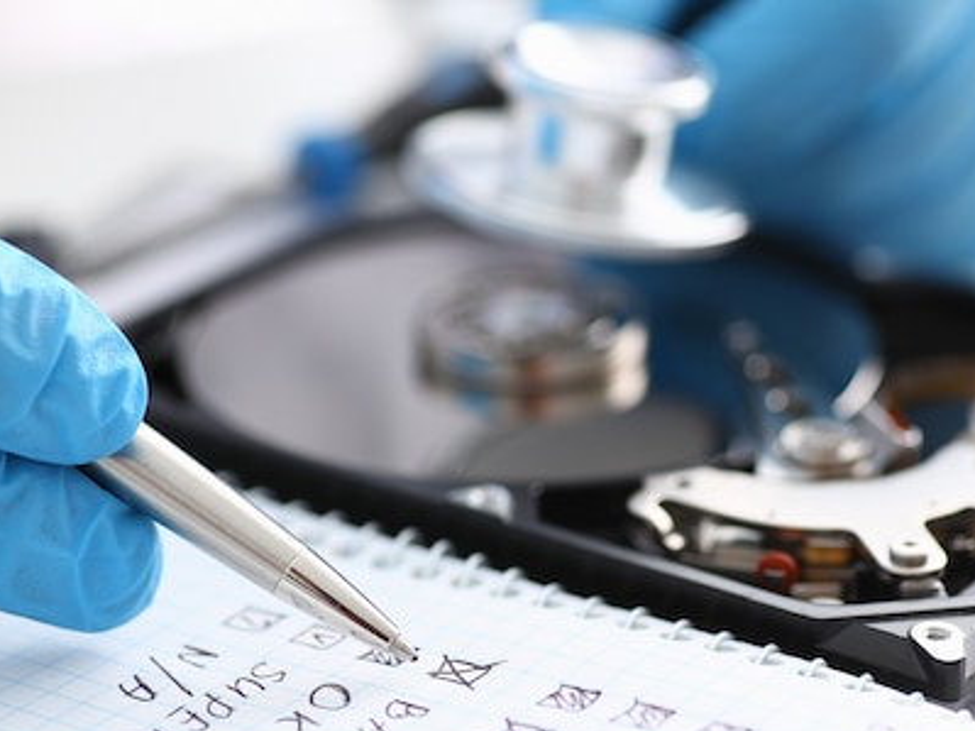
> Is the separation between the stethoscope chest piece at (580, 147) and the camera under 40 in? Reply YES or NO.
YES
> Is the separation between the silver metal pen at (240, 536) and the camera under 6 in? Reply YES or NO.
NO
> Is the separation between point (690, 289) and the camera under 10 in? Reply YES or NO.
NO
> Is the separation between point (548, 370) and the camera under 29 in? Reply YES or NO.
YES
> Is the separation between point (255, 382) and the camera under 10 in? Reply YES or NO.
NO
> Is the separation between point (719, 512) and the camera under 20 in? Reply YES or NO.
YES
